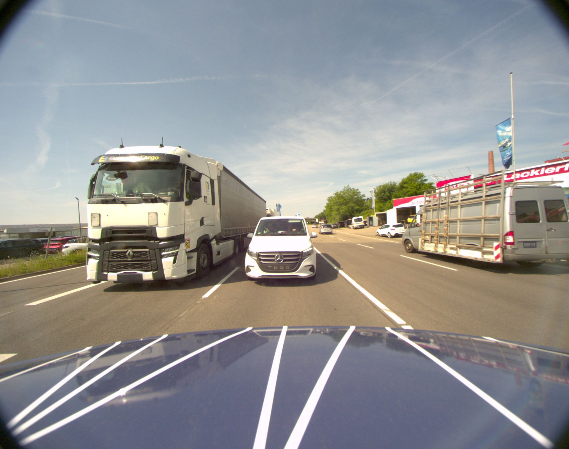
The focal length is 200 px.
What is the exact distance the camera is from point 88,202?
15.9 feet

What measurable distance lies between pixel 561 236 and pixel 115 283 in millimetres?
10220

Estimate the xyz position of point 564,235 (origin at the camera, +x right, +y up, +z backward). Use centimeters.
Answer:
(634, -19, -455)

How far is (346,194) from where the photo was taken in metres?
60.3

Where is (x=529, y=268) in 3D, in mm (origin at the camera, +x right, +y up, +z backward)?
(6090, -1054, -4996)

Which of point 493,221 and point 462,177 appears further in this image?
point 462,177

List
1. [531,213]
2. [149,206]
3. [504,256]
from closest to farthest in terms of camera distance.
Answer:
[149,206] → [531,213] → [504,256]

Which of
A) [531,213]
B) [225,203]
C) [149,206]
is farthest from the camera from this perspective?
[225,203]

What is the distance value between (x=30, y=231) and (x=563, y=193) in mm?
57791

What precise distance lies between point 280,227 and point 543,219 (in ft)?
21.3

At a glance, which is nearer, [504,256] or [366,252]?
[504,256]

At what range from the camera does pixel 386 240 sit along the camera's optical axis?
60.9 feet

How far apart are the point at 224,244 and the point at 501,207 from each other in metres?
9.16

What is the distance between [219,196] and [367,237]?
2033 cm

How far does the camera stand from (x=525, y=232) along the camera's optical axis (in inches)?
200

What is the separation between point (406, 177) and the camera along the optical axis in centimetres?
4461

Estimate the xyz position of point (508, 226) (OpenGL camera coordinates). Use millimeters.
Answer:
(6137, 3, -5489)

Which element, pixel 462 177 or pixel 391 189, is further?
pixel 391 189

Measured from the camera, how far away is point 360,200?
6064cm

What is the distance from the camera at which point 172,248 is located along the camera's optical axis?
4772 mm

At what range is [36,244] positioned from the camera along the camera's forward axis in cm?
1670

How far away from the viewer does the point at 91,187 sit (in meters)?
4.95

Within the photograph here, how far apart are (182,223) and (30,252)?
839 inches
